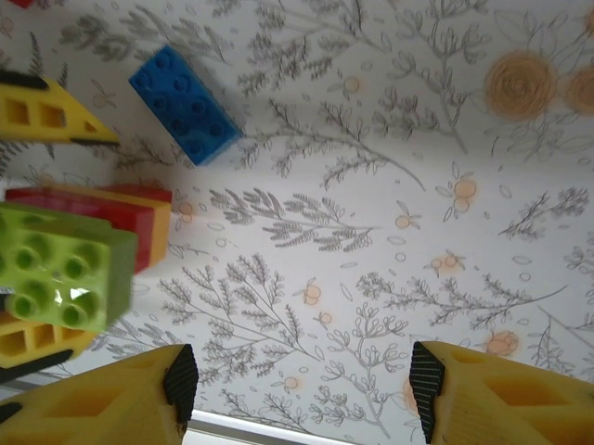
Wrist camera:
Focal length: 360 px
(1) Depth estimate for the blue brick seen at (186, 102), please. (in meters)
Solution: Approximately 0.207 meters.
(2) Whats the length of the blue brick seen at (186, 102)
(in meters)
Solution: Approximately 0.065 meters.
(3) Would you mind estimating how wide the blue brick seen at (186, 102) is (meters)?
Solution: Approximately 0.033 meters.
